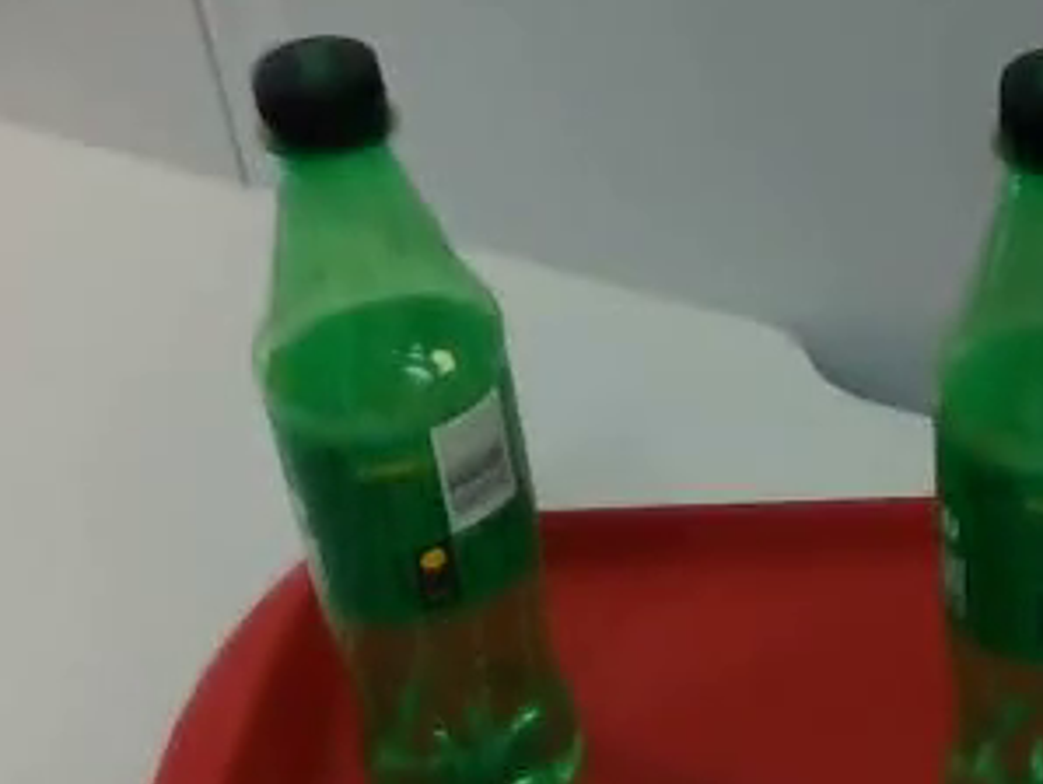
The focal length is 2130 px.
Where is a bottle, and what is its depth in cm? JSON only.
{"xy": [379, 355], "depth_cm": 51.2}
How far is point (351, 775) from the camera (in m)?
0.640
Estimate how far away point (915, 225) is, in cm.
75.8
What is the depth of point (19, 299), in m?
0.867
